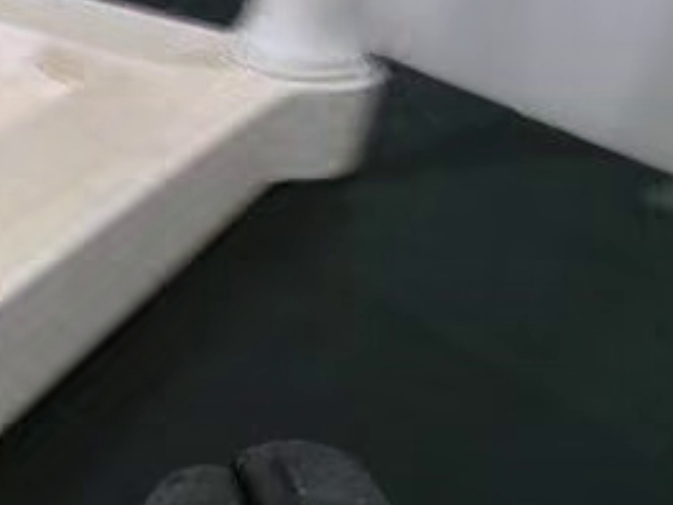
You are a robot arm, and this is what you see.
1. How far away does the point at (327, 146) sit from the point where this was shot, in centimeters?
44.2 centimeters
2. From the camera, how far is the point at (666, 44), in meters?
0.547 meters
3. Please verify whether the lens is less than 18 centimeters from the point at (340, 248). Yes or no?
no
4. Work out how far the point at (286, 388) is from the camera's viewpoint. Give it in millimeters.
308 millimeters
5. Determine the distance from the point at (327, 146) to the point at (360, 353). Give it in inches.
5.2 inches
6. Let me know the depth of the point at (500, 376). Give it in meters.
0.339 meters
